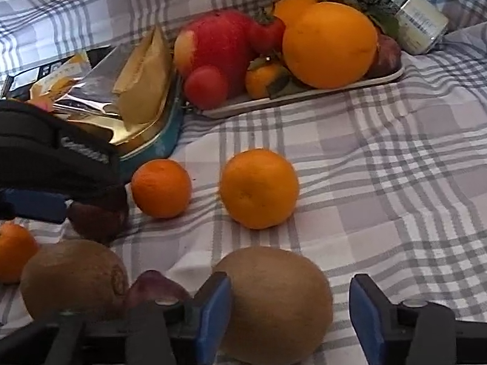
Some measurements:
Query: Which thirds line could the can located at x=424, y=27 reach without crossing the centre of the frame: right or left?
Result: right
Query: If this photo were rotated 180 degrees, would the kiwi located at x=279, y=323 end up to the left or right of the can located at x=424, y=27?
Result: right
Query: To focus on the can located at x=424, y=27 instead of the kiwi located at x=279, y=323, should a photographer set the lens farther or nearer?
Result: farther
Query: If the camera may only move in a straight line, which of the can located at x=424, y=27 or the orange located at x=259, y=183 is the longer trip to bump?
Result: the can
